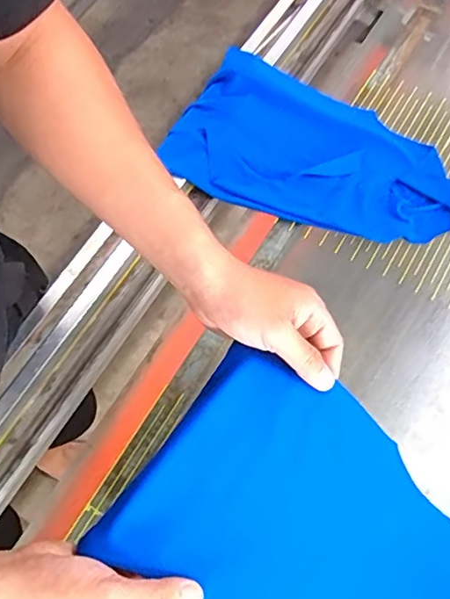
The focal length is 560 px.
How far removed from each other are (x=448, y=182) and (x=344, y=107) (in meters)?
0.162

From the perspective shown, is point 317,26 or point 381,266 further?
point 317,26

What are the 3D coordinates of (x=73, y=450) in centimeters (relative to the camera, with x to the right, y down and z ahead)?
(-33.7, 33.6, 124.6)

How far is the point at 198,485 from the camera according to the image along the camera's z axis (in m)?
0.417

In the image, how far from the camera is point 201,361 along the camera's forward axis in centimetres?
60.9

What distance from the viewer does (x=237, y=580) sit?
410 millimetres

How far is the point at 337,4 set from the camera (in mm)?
794

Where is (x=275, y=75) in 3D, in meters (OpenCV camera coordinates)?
(0.063, -0.279, 0.705)

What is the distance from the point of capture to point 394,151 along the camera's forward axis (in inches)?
27.54

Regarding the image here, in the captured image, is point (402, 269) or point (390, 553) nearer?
point (390, 553)

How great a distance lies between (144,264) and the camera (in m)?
0.640

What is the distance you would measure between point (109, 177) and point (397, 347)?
349mm

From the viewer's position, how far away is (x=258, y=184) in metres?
0.681

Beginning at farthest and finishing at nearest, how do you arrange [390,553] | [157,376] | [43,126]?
[157,376] > [390,553] > [43,126]

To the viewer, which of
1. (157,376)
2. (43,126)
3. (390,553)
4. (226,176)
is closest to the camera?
(43,126)

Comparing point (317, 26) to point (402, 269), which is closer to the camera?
point (402, 269)

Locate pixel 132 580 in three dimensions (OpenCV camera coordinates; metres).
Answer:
(-0.061, 0.183, 0.363)

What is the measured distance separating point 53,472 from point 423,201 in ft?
3.177

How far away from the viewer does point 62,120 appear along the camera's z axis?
41.0cm

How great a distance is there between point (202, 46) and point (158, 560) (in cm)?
174.7

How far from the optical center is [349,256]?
0.643 metres

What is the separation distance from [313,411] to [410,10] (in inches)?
25.64
